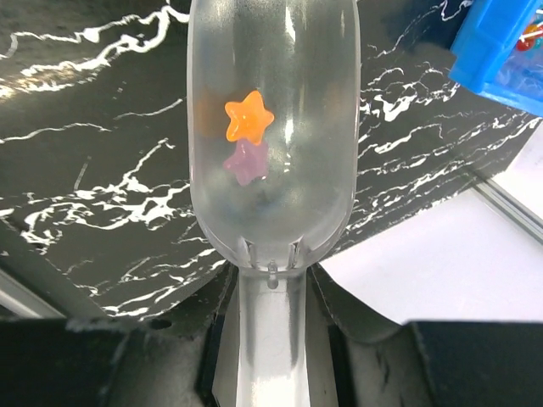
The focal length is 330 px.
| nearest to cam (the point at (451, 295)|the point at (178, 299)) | point at (178, 299) |
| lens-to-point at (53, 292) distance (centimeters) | 29.7 |
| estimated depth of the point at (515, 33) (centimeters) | 24.9 |
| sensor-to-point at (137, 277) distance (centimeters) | 33.8 |
